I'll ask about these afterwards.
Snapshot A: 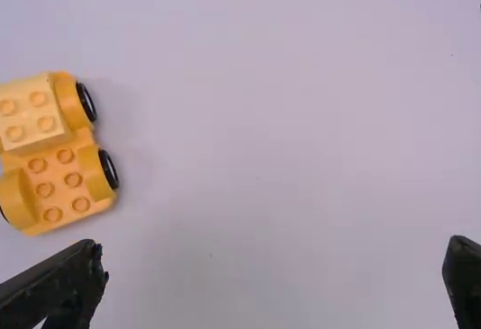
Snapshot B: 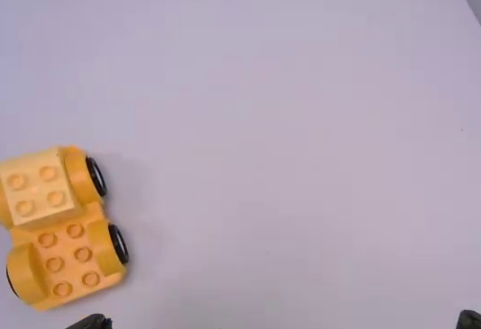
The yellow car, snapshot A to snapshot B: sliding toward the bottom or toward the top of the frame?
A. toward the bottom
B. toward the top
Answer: A. toward the bottom
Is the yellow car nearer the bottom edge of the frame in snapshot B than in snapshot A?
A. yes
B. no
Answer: A. yes
